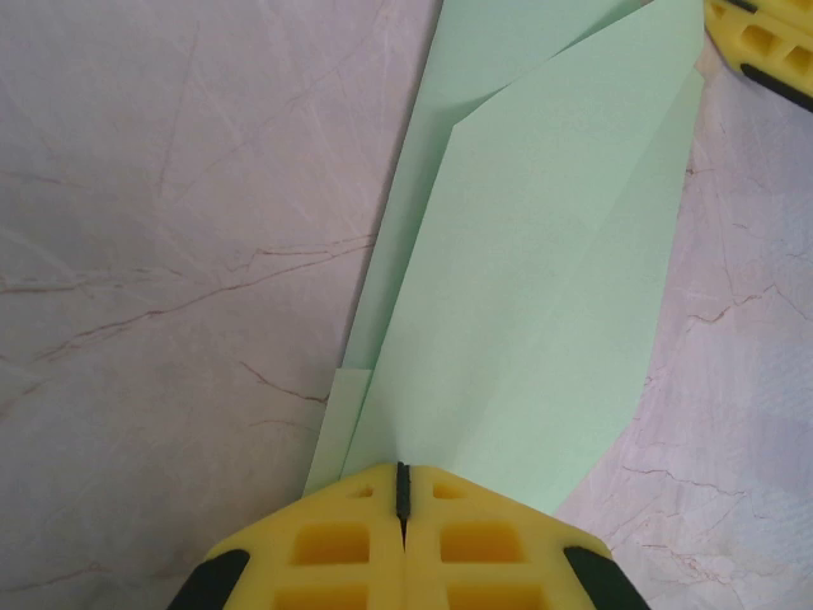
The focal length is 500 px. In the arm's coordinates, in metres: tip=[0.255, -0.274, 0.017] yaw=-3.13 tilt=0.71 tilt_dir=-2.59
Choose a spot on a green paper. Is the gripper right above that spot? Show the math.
Green paper: pixel (510, 374)
Going straight down, the gripper lands at: (392, 488)
Offset right in the picture ≈ 0.030 m
Offset up in the picture ≈ 0.018 m
Picture right, in the arm's axes = (cos(yaw), sin(yaw)) = (cos(-3.13), sin(-3.13)) = (-1.000, -0.012)
Picture up, in the arm's axes = (-sin(yaw), cos(yaw)) = (0.012, -1.000)
Move = offset right × picture right + offset up × picture up = 0.030 × (-1.000, -0.012) + 0.018 × (0.012, -1.000) = (-0.030, -0.018) m
Goal = tip + move = (0.255, -0.274) + (-0.030, -0.018) = (0.225, -0.292) m
Distance to move = √((-0.030)² + (-0.018)²) = 0.035 m
Lined up (within 0.02 m)? 0.035 ≥ 0.02, so no
